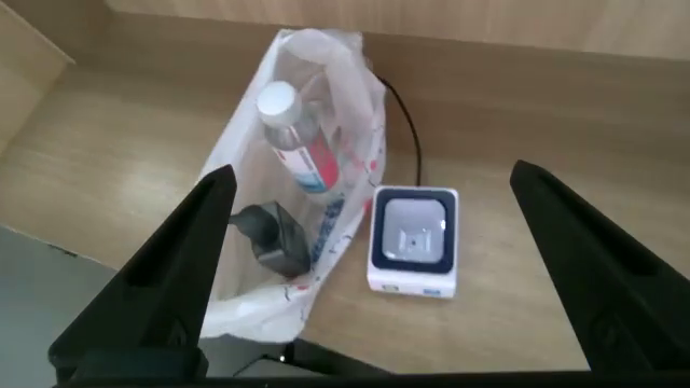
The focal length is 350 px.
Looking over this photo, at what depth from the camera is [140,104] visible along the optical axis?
633 millimetres

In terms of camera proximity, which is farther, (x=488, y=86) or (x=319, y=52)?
(x=488, y=86)

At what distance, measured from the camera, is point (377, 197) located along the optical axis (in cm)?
39.9

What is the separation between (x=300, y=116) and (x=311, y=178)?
9.5 cm

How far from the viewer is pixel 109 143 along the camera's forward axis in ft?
1.982

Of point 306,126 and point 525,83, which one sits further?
point 525,83

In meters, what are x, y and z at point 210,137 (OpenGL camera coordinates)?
(-0.214, 0.087, -0.569)

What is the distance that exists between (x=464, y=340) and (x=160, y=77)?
0.659m

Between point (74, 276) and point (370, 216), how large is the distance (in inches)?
56.64

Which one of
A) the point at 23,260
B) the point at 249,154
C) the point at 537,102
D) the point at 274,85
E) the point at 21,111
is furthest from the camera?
the point at 23,260

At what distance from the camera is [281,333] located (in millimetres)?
401

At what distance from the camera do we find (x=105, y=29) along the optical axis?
0.738 meters

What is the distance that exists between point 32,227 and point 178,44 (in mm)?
405

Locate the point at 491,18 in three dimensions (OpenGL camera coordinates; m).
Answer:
(0.210, 0.247, -0.506)

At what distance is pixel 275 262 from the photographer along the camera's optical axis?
378 millimetres

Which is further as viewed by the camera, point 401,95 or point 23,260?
point 23,260

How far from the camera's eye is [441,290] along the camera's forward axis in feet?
1.225

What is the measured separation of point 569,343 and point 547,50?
401 millimetres

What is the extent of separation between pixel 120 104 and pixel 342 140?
436 mm

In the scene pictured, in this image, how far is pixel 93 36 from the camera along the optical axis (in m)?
0.721

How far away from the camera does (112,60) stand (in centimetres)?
70.0

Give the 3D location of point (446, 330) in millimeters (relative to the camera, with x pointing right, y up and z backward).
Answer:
(114, -154, -391)

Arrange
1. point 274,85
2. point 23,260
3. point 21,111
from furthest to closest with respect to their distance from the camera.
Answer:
1. point 23,260
2. point 21,111
3. point 274,85
